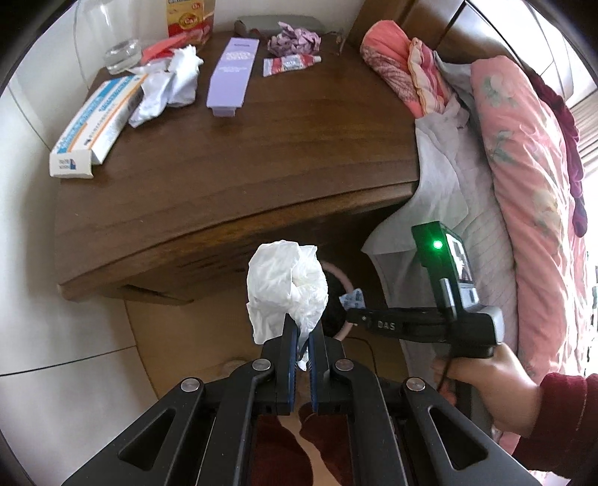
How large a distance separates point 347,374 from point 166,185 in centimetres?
19.3

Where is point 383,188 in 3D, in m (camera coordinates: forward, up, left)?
(0.225, 0.070, -0.087)

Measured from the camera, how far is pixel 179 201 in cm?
16.8

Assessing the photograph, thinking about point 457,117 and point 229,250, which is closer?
point 229,250

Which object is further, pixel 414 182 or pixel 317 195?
pixel 414 182

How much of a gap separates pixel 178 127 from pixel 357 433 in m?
0.26

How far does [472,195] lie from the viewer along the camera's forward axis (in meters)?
0.27

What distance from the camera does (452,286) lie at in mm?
157

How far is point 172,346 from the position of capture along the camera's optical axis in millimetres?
563

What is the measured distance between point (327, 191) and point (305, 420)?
61.3 centimetres

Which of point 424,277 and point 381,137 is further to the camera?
point 424,277

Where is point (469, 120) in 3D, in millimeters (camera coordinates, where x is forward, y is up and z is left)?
(316, 276, -345)

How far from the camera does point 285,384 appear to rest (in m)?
0.07

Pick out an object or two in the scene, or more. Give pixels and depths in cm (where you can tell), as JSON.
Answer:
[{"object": "red-and-yellow carton", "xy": [190, 18]}, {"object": "crumpled purple wrapper", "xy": [295, 39]}, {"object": "dark wooden counter", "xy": [261, 157], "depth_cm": 19.5}, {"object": "blue-and-white carton", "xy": [93, 123]}, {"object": "crumpled white tissue", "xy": [168, 84], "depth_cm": 15.1}, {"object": "clear glass", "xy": [122, 56]}]

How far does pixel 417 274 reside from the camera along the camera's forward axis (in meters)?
0.36

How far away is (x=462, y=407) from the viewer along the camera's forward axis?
0.14 m

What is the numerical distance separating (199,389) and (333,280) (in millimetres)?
449

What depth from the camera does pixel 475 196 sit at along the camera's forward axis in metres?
0.27
